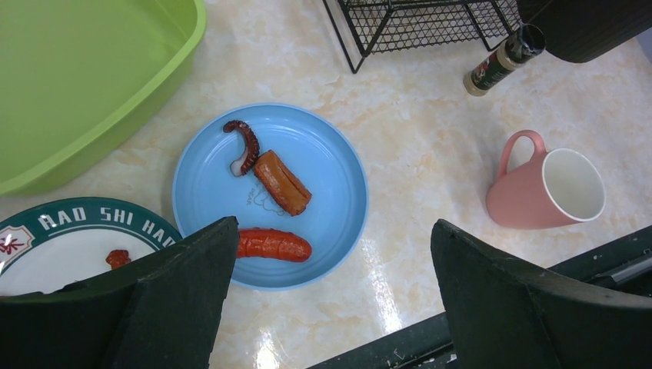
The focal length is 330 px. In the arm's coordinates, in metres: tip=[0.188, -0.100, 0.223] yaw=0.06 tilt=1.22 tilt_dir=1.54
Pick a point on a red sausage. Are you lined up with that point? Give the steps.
Red sausage: pixel (272, 244)
Going straight down, the gripper lands at: (282, 268)
Offset right in the image: about -0.013 m
Offset up in the image: about 0.021 m
Image right, in the arm's axes = (cos(yaw), sin(yaw)) = (cos(0.06), sin(0.06)) = (0.998, 0.060)
Image up, in the arm's axes = (-sin(yaw), cos(yaw)) = (-0.060, 0.998)
Move = offset right * image right + offset up * image up = -0.013 * (0.998, 0.060) + 0.021 * (-0.060, 0.998) = (-0.014, 0.020) m
Target = tip + move = (0.188, -0.100) + (-0.014, 0.020) = (0.174, -0.080) m
Length of the move = sqrt((-0.014)^2 + 0.020^2) = 0.024 m
Lined up (within 0.02 m)? 0.024 >= 0.02, so no
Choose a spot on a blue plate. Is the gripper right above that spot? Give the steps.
Blue plate: pixel (214, 195)
Going straight down, the gripper lands at: (282, 268)
Offset right in the image: about -0.075 m
Offset up in the image: about 0.071 m
Image right, in the arm's axes = (cos(yaw), sin(yaw)) = (cos(0.06), sin(0.06)) = (0.998, 0.060)
Image up, in the arm's axes = (-sin(yaw), cos(yaw)) = (-0.060, 0.998)
Move = offset right * image right + offset up * image up = -0.075 * (0.998, 0.060) + 0.071 * (-0.060, 0.998) = (-0.079, 0.066) m
Target = tip + move = (0.188, -0.100) + (-0.079, 0.066) = (0.109, -0.034) m
Length of the move = sqrt((-0.079)^2 + 0.066^2) = 0.103 m
Lined up (within 0.02 m)? 0.103 >= 0.02, so no
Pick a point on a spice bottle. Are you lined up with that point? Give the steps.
Spice bottle: pixel (521, 46)
Going straight down, the gripper lands at: (282, 268)
Offset right in the image: about 0.260 m
Offset up in the image: about 0.256 m
Image right, in the arm's axes = (cos(yaw), sin(yaw)) = (cos(0.06), sin(0.06)) = (0.998, 0.060)
Image up, in the arm's axes = (-sin(yaw), cos(yaw)) = (-0.060, 0.998)
Move = offset right * image right + offset up * image up = 0.260 * (0.998, 0.060) + 0.256 * (-0.060, 0.998) = (0.244, 0.271) m
Target = tip + move = (0.188, -0.100) + (0.244, 0.271) = (0.432, 0.171) m
Length of the move = sqrt(0.244^2 + 0.271^2) = 0.365 m
Lined up (within 0.02 m)? 0.365 >= 0.02, so no
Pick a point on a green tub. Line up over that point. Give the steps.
Green tub: pixel (98, 54)
Going straight down, the gripper lands at: (282, 268)
Offset right in the image: about -0.213 m
Offset up in the image: about 0.220 m
Image right, in the arm's axes = (cos(yaw), sin(yaw)) = (cos(0.06), sin(0.06)) = (0.998, 0.060)
Image up, in the arm's axes = (-sin(yaw), cos(yaw)) = (-0.060, 0.998)
Move = offset right * image right + offset up * image up = -0.213 * (0.998, 0.060) + 0.220 * (-0.060, 0.998) = (-0.226, 0.207) m
Target = tip + move = (0.188, -0.100) + (-0.226, 0.207) = (-0.038, 0.107) m
Length of the move = sqrt((-0.226)^2 + 0.207^2) = 0.306 m
Already lined up (within 0.02 m)? 0.306 >= 0.02, so no
